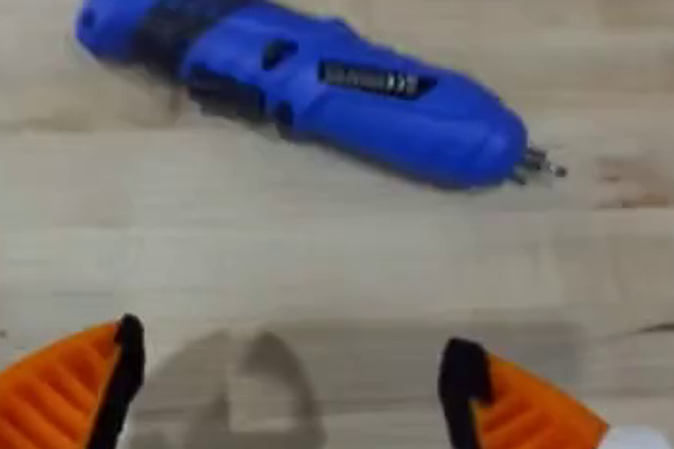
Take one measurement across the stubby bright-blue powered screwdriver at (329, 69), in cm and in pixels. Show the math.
True span: about 5.1 cm
Edge pixels: (307, 137), (345, 24)
Span in pixels = sqrt((345 - 307)^2 + (137 - 24)^2) = 119 px
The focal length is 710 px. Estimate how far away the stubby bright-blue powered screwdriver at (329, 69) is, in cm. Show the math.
Depth = focal length * true span / span in pixels = 710 * 5.1 / 119 = 30.4 cm
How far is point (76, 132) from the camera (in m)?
0.334
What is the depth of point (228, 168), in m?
0.335
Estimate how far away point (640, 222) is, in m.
0.342
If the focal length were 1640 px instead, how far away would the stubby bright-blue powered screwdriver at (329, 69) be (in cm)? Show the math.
Depth = focal length * true span / span in pixels = 1640 * 5.1 / 119 = 70.3 cm
